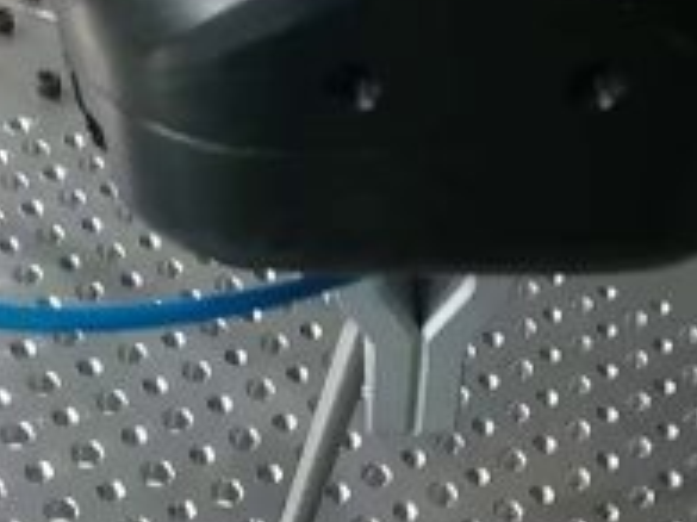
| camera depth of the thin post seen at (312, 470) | 24.6 centimeters. |
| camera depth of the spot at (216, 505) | 29.1 centimeters. |
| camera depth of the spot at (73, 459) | 29.6 centimeters. |
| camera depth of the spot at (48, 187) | 37.1 centimeters. |
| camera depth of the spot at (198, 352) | 33.1 centimeters. |
